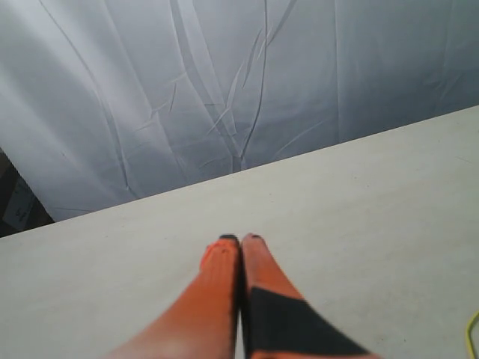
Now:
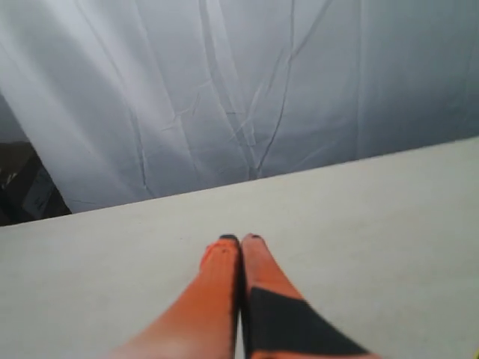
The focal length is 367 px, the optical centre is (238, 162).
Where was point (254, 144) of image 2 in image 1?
[236, 135]
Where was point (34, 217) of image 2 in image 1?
[16, 229]
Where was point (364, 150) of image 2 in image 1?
[347, 132]
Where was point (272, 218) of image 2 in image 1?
[260, 209]
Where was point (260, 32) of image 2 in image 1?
[232, 19]
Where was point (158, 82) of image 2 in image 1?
[131, 79]
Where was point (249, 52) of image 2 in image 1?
[222, 41]
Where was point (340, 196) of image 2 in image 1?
[326, 180]
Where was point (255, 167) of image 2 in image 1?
[238, 156]
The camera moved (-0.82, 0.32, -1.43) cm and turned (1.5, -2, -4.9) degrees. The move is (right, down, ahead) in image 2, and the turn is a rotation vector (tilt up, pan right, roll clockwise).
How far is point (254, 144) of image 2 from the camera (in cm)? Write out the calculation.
In image 1: (236, 135)
Lens distortion: small
With the camera's turn undone = (236, 135) rotated by (-1.5, 2, 4.9) degrees = (251, 145)
Shift in x = 251 - 254 = -3 px, too small to triangulate
Depth: about 86.6 cm
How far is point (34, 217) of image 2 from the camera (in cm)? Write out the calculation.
In image 1: (16, 229)
Lens distortion: small
With the camera's turn undone = (16, 229) rotated by (-1.5, 2, 4.9) degrees = (27, 219)
Shift in x = 27 - 34 = -7 px, too small to triangulate
Depth: about 94.4 cm
